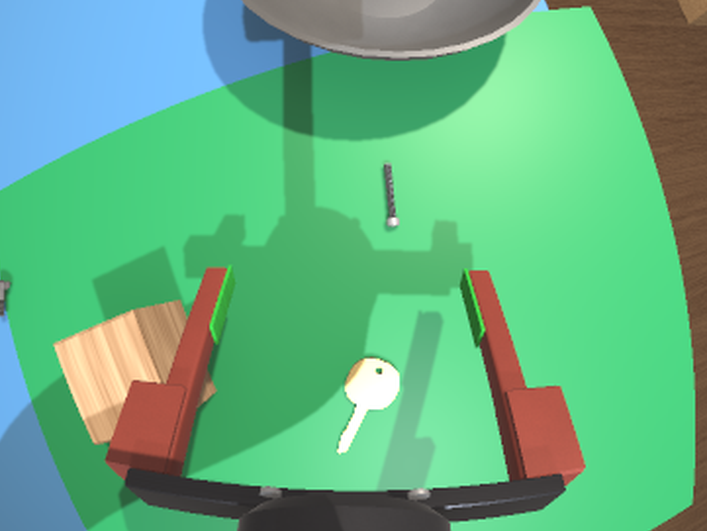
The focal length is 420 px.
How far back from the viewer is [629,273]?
8.25 inches

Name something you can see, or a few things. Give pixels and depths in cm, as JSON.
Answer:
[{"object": "cube", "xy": [120, 361], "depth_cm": 16.3}, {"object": "bolt", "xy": [390, 196], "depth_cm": 20.8}, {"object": "key", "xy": [369, 392], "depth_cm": 21.1}]

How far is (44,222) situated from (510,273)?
0.28 metres

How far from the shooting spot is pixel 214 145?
0.21 m

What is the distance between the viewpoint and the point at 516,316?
0.21m

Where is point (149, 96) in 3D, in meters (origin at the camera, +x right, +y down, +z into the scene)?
(-0.121, -0.099, 0.215)

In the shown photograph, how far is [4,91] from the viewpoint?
21.8cm

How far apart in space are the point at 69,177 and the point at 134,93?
2.63 inches

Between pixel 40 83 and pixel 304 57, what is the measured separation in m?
0.19

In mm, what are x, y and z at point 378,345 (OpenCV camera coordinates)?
(13, 41, 213)

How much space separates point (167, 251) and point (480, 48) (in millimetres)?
211

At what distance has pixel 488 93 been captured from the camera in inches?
8.27

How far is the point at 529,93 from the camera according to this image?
21.0 cm

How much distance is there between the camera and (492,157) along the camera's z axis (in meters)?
0.21

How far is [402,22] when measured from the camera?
206mm
